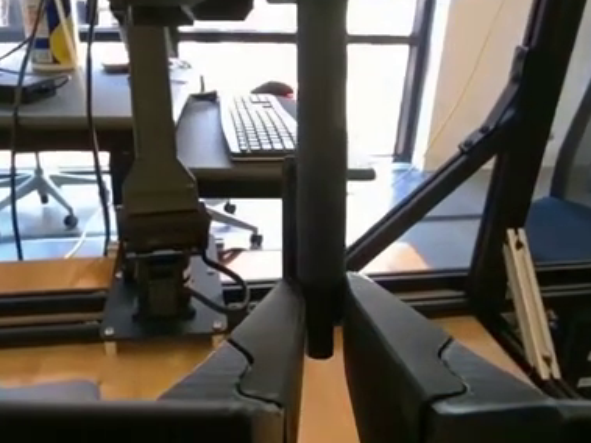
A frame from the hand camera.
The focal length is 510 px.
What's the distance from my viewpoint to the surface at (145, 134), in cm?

46.6 centimeters

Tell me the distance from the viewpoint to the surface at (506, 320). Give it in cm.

57.4 centimeters

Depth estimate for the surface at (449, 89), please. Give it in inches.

119.9 inches

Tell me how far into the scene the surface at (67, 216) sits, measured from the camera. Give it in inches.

92.5 inches

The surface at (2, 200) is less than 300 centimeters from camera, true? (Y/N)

Y

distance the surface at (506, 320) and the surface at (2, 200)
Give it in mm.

2565 millimeters

